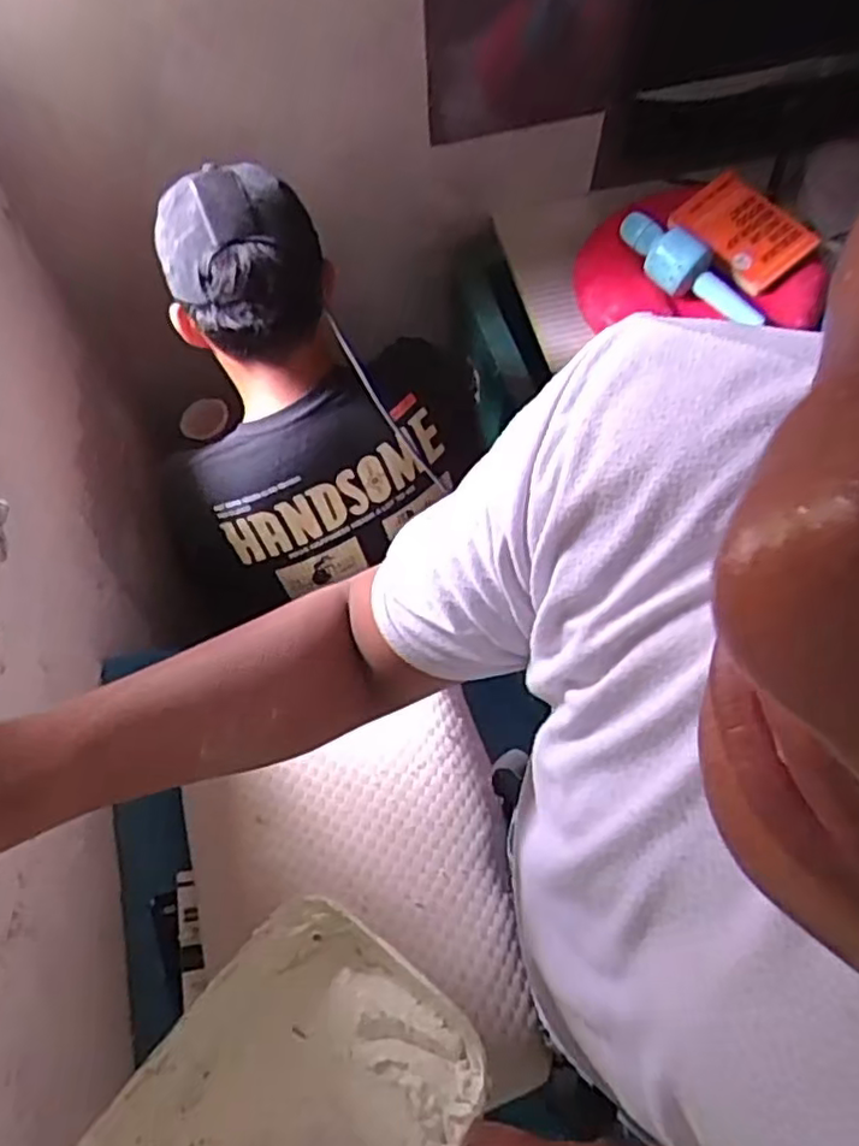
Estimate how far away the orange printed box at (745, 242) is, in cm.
111.6
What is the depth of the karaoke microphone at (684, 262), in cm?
110.6
